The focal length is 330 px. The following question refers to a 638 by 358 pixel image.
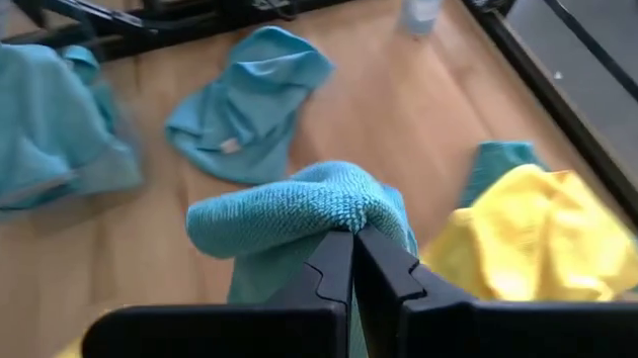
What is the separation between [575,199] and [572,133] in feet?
0.377

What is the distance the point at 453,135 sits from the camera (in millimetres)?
439

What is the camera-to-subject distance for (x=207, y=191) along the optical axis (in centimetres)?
41.0

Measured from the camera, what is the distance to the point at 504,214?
13.77 inches

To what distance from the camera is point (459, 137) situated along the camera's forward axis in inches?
17.24

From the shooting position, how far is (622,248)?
0.341 meters

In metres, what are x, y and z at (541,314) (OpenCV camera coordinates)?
(0.024, 0.014, 0.034)

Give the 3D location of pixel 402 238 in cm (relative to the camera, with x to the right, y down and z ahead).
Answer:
(2.8, 2.0, 10.9)

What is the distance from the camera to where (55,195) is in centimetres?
34.3

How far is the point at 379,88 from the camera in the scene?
47.4cm

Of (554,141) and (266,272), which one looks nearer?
(266,272)

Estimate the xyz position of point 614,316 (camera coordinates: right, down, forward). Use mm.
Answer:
(31, 15, 34)

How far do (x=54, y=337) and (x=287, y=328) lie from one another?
44.0 cm

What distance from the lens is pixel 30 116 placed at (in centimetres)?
32.4

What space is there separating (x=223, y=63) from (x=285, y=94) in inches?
4.98

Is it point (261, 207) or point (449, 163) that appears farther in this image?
point (449, 163)

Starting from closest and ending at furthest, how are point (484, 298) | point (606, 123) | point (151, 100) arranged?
point (484, 298) < point (151, 100) < point (606, 123)

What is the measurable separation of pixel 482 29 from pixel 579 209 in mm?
319

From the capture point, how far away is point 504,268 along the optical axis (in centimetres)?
32.0

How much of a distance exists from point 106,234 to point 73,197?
70 millimetres

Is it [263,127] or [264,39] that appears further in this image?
[264,39]

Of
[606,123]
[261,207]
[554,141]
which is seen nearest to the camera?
[261,207]

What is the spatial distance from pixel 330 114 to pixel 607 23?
2.068 meters
